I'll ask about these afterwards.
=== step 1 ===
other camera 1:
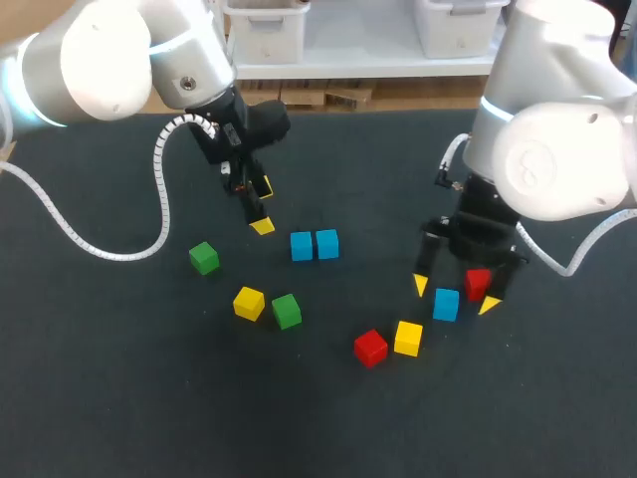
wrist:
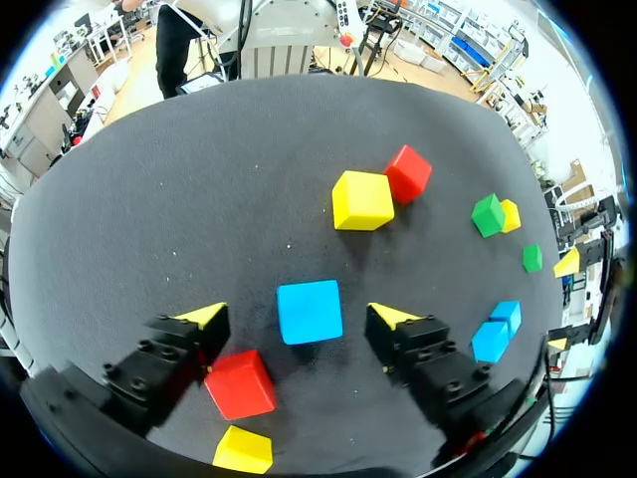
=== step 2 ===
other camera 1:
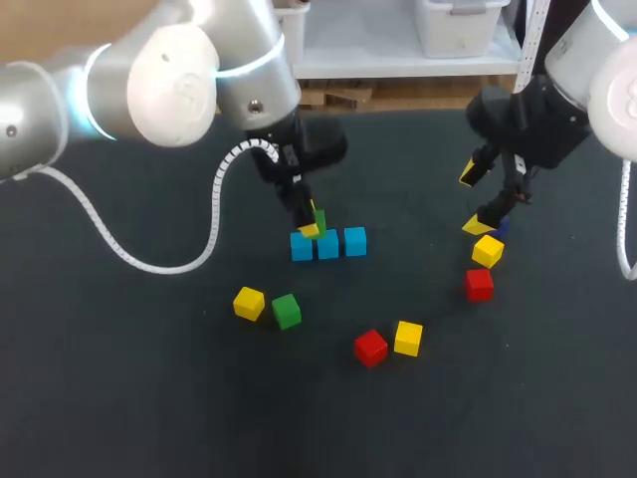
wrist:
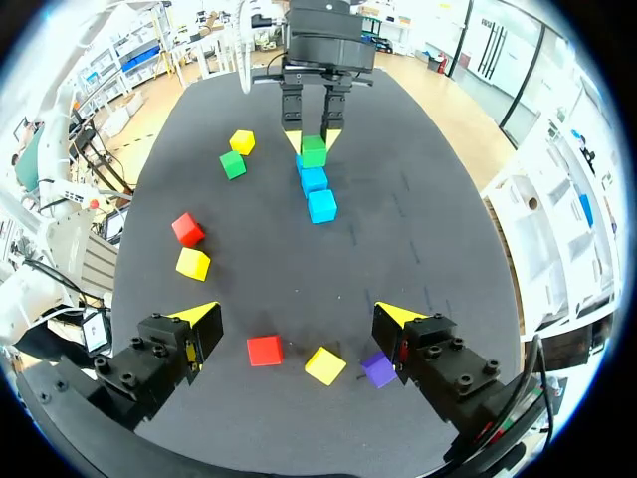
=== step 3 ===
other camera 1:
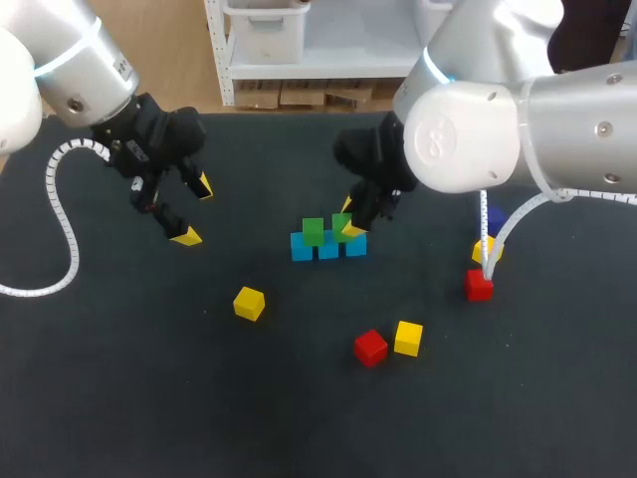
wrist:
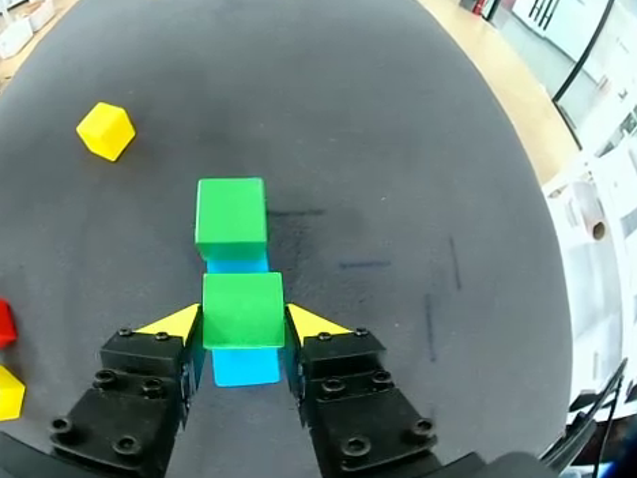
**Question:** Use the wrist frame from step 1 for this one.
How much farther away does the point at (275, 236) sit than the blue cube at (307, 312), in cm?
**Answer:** 4 cm

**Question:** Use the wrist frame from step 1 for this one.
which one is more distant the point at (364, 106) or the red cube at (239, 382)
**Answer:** the point at (364, 106)

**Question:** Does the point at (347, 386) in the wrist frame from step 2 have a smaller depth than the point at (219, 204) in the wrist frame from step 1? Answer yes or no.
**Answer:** no

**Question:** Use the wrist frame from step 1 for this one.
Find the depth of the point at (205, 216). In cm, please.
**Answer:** 13 cm

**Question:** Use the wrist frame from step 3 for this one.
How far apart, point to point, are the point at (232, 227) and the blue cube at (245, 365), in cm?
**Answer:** 6 cm

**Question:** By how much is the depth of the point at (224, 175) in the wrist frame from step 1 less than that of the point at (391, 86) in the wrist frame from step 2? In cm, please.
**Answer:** 33 cm

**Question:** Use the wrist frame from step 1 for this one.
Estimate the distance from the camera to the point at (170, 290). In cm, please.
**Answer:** 11 cm

